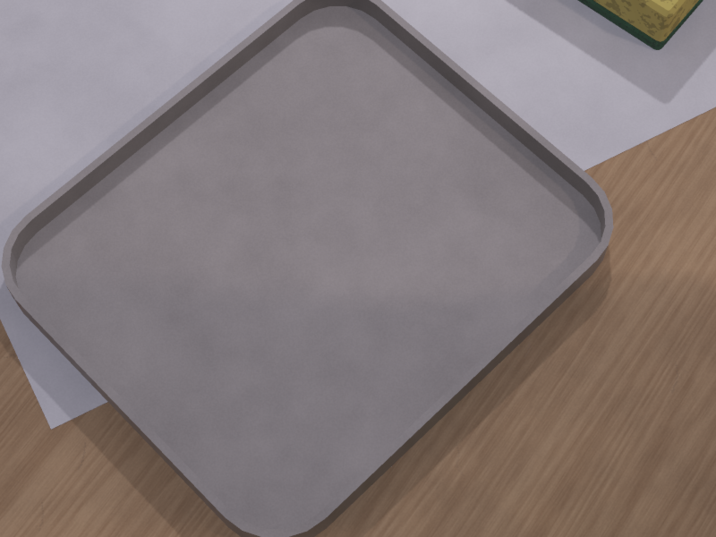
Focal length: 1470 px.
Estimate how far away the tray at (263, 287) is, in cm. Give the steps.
True size ≈ 21.0 cm
Edge pixels: (125, 420), (479, 82)
Size in pixels = √((479 - 125)² + (420 - 82)²) = 489 px
Depth = focal length · true size / size in pixels = 1470 · 21.0 / 489 = 63.1 cm
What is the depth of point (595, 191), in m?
0.616
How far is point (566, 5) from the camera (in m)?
0.673
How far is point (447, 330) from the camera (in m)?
0.603
